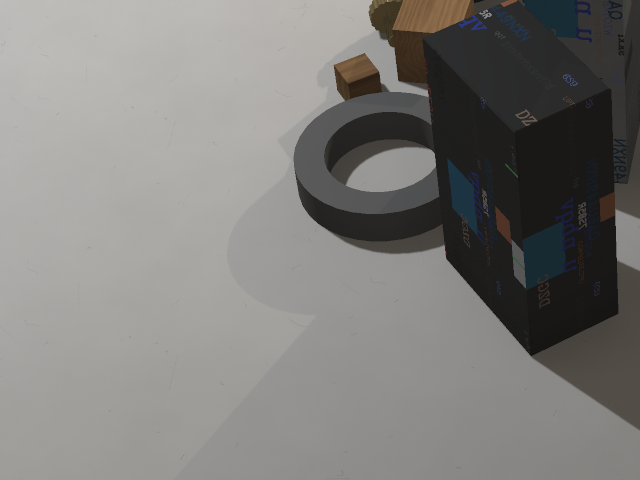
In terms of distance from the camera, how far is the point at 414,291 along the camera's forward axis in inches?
52.92

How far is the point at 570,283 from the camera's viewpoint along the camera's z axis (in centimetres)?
127.1

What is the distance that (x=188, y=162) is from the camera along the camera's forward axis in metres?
1.453

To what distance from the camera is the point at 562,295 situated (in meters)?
1.274

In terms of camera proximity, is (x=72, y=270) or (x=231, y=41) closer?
(x=72, y=270)

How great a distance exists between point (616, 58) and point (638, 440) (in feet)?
0.773

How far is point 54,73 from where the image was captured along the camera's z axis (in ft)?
5.041

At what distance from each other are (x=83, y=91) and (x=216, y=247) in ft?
0.632

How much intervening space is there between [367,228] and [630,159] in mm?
174

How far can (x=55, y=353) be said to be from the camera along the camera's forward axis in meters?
1.342

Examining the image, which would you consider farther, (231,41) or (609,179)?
(231,41)

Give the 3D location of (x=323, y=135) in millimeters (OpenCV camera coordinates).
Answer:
(2, -68, 1420)

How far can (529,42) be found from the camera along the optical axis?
1.223 m

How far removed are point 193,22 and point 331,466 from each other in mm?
428

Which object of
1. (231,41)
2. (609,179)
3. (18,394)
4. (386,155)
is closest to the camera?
(609,179)

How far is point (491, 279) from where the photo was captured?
1.301 metres

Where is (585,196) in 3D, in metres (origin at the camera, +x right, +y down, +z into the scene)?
(0.149, -0.024, 1.231)
